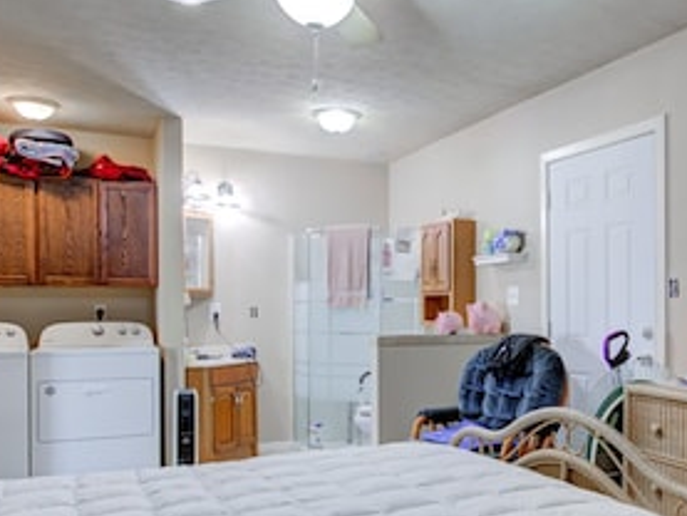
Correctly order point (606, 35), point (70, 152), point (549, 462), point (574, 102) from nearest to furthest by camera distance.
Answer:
point (549, 462) < point (606, 35) < point (574, 102) < point (70, 152)

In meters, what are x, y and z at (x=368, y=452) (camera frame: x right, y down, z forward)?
(0.09, 0.65, 2.41)

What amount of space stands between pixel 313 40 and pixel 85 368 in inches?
105

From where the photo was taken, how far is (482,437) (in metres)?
2.75

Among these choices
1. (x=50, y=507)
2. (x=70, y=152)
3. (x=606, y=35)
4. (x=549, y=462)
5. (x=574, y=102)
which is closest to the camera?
(x=50, y=507)

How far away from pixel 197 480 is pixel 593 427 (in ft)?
3.98

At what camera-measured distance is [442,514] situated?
1646 millimetres

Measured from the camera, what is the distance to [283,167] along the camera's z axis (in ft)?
21.4

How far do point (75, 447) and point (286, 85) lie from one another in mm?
2639

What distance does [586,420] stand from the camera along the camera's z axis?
7.37 ft

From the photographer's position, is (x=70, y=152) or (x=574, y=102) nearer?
(x=574, y=102)

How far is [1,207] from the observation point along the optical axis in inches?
209

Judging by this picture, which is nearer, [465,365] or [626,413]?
[626,413]

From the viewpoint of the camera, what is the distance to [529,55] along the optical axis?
3.74 metres

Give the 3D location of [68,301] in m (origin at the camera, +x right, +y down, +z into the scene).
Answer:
(-1.91, 0.34, 5.69)

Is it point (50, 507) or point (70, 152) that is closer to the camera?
point (50, 507)

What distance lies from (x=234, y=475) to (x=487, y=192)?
3.39m

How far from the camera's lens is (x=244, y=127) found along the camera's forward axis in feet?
18.4

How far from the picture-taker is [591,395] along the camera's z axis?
380cm

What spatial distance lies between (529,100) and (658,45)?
46.0 inches

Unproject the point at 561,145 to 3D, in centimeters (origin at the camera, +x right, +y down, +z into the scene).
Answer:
(132, -68, 425)

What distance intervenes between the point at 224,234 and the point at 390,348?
2430mm

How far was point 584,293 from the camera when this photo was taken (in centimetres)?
403
